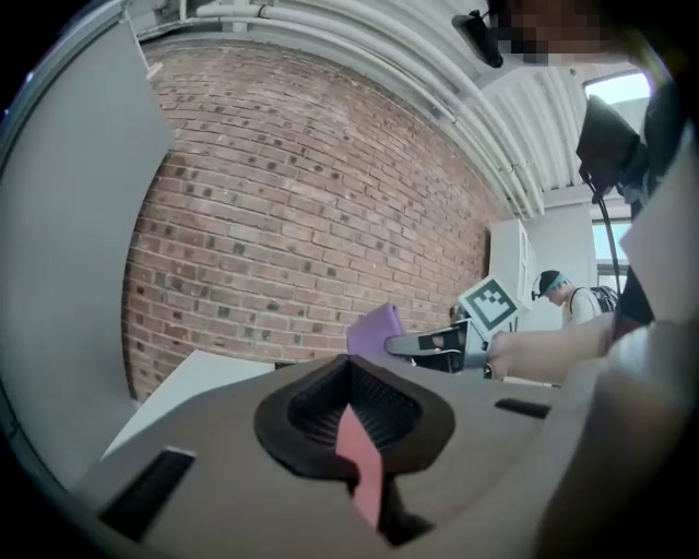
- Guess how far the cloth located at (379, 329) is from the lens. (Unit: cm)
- I'd say 26.5 centimetres.
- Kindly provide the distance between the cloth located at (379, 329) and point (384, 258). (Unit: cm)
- I'd say 55.1 centimetres.
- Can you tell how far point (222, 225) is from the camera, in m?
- I'd say 0.492 metres.
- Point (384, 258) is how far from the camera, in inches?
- Maybe 30.4 inches.
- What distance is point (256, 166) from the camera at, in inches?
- 20.6 inches or so.
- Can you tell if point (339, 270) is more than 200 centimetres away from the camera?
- no
